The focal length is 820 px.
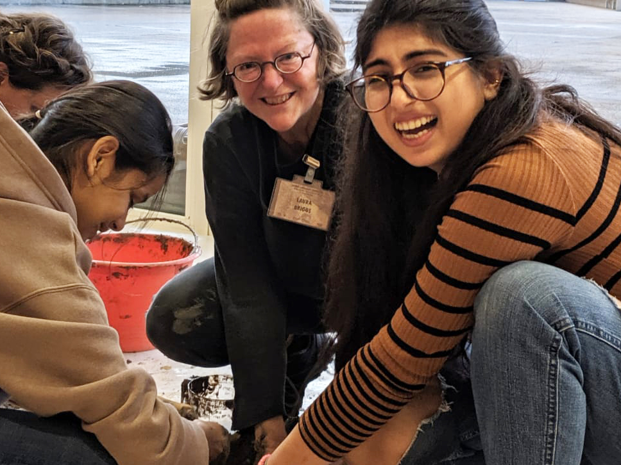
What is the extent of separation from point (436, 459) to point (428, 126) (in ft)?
1.96

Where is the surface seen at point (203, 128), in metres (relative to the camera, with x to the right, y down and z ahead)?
(-0.42, -0.41, 3.22)

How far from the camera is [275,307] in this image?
68.2 inches

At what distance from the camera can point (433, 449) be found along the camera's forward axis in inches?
57.3

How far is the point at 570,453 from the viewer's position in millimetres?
1171

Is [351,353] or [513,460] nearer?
[513,460]

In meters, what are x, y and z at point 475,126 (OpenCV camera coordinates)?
(0.26, -0.17, 1.29)

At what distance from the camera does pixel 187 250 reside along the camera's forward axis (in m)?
2.43

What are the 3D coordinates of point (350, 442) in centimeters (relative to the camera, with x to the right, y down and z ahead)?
(6, 34, 132)

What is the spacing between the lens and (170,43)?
3449mm

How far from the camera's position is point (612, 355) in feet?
3.80

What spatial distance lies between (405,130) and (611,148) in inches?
12.2

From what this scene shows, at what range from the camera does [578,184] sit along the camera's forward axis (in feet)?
3.87

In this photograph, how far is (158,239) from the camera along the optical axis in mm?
2476

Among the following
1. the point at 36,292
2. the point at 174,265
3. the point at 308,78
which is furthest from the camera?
the point at 174,265

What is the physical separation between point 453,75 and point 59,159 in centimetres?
66

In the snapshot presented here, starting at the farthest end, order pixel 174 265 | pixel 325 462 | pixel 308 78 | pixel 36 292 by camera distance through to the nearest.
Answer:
pixel 174 265 > pixel 308 78 > pixel 325 462 > pixel 36 292

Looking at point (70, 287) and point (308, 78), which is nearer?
point (70, 287)

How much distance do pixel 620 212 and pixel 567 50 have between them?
170 centimetres

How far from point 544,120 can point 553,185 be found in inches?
5.8

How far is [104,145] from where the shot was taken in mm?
1369

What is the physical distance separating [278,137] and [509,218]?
72 centimetres

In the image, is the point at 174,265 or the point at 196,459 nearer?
the point at 196,459
